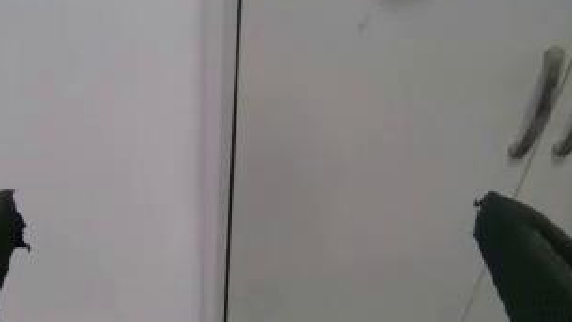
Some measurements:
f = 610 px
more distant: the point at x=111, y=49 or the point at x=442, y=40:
the point at x=111, y=49
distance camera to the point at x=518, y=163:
47.5 centimetres
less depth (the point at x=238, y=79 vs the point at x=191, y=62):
the point at x=238, y=79
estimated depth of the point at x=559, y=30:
42.2 centimetres
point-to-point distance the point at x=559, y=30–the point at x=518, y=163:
9.9 centimetres
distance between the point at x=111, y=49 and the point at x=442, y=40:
34.6 centimetres
